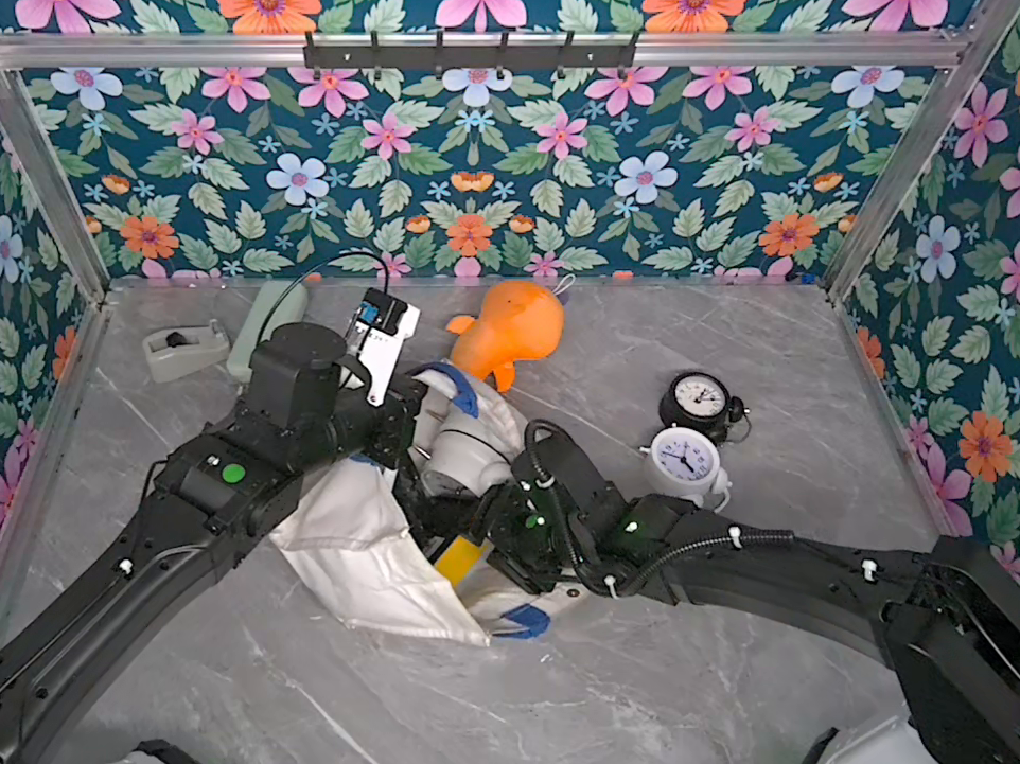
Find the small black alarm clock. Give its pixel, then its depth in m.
(698, 400), 1.051 m
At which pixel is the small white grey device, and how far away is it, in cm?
(165, 350), 109.6 cm
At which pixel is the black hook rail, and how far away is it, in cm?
(570, 54), 93.6 cm
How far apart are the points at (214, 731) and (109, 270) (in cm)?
75.3
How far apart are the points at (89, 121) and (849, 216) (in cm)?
110.4
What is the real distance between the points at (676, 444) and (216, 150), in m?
0.742
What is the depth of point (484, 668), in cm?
86.7
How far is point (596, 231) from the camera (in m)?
1.199
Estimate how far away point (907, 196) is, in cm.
109.9
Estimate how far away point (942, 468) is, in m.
1.041
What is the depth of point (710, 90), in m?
1.014
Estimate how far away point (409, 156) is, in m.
1.094
